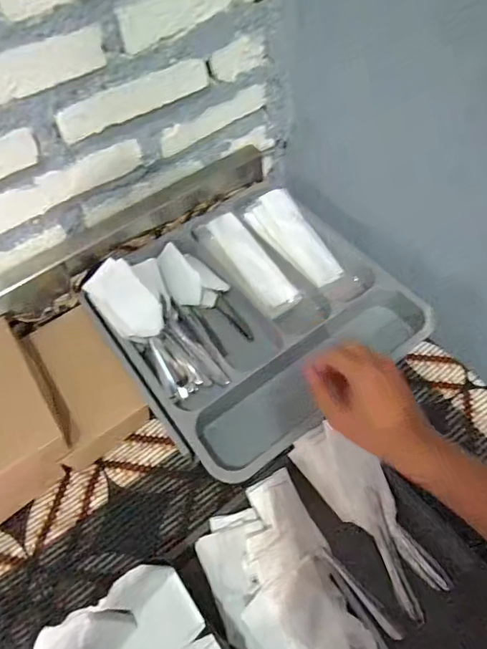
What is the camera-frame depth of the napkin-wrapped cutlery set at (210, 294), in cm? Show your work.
Opposite edges: (157, 257), (254, 339)
Actual size across the view ≈ 17.0 cm
Apparent size = sqrt((254 - 157)^2 + (339 - 257)^2) = 127 px
Focal length ≈ 440 px
Depth = focal length * actual size / apparent size = 440 * 17.0 / 127 = 58.9 cm
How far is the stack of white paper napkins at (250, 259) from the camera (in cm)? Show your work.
Opposite edges: (210, 220), (287, 310)
Actual size across the view ≈ 16.0 cm
Apparent size = sqrt((287 - 210)^2 + (310 - 220)^2) = 118 px
Depth = focal length * actual size / apparent size = 440 * 16.0 / 118 = 59.7 cm
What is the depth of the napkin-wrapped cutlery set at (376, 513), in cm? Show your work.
Opposite edges: (317, 425), (442, 591)
Actual size across the view ≈ 20.7 cm
Apparent size = sqrt((442 - 317)^2 + (591 - 425)^2) = 208 px
Depth = focal length * actual size / apparent size = 440 * 20.7 / 208 = 43.8 cm
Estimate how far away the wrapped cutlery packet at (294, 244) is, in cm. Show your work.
Opposite edges: (259, 196), (339, 278)
Actual size across the view ≈ 15.9 cm
Apparent size = sqrt((339 - 259)^2 + (278 - 196)^2) = 115 px
Depth = focal length * actual size / apparent size = 440 * 15.9 / 115 = 60.8 cm
